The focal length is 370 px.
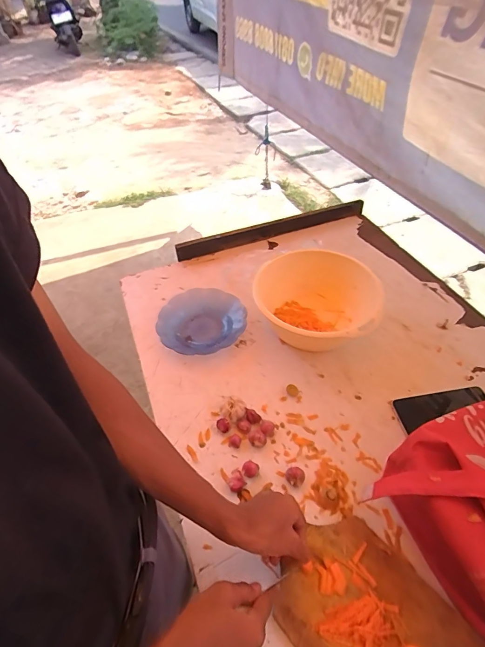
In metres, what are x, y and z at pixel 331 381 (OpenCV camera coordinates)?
(0.165, 0.109, 0.679)

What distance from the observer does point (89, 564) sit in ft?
0.814

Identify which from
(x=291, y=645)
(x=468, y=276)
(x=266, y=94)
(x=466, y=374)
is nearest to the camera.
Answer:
(x=291, y=645)

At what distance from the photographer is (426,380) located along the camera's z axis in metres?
0.669

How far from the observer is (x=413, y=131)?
106.6 centimetres

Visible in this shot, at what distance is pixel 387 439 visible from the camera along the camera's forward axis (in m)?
0.595

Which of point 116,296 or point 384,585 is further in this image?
point 116,296

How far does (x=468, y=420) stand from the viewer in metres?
0.506

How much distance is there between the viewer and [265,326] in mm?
785

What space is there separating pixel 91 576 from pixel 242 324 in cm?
52.6

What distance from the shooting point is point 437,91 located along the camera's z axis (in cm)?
95.8

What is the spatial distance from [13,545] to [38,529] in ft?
0.056

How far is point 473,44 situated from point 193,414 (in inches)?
42.27

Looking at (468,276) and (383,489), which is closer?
(383,489)

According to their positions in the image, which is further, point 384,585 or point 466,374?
point 466,374

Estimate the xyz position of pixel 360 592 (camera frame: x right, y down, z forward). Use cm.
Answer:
(14.5, 32.9, 44.7)

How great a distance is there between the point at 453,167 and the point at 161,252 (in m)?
1.790

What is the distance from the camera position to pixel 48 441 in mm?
225

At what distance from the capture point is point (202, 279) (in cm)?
90.5

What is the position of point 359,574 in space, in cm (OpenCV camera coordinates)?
(14.7, 31.6, 46.0)

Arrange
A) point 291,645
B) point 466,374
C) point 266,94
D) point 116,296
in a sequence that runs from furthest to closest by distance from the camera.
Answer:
point 116,296 > point 266,94 > point 466,374 > point 291,645

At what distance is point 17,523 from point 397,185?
4.132 ft

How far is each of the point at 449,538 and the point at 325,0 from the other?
159.3cm
